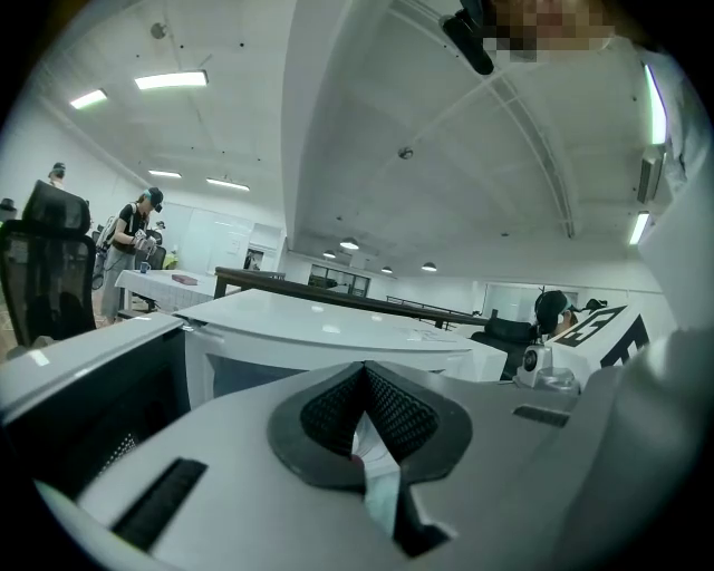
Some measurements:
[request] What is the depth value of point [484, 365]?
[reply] ~0.19 metres
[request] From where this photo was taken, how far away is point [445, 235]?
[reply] ~4.99 metres
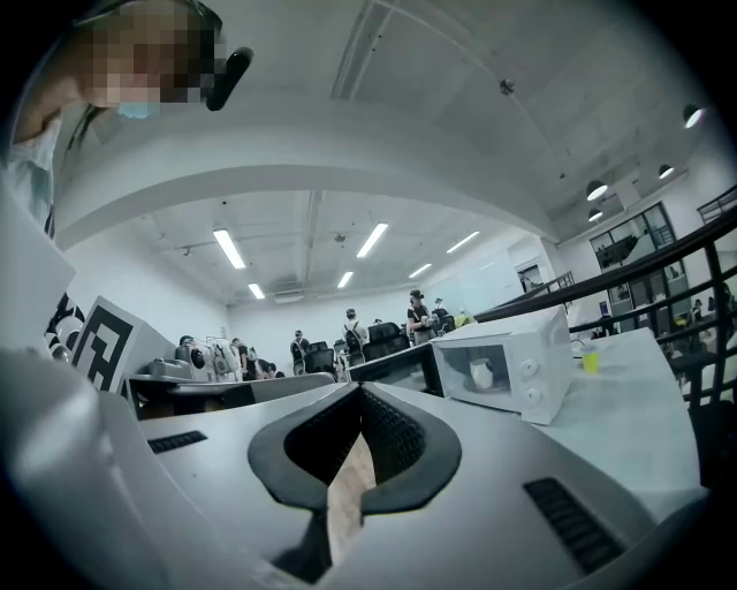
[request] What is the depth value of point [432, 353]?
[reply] ~0.64 metres
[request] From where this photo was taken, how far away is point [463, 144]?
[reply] ~1.99 metres
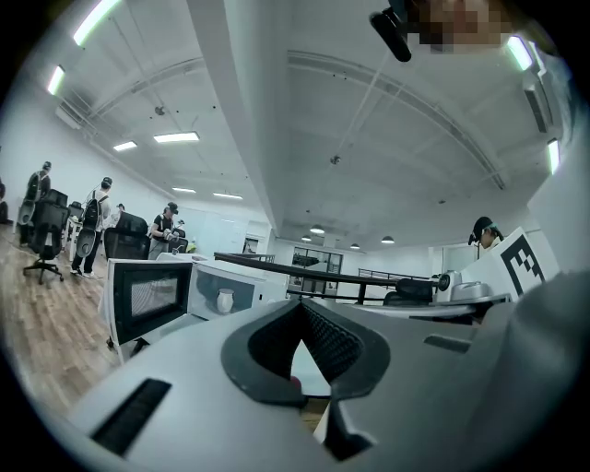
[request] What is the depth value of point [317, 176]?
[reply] ~3.81 metres
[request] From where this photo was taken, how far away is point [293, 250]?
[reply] ~6.58 metres
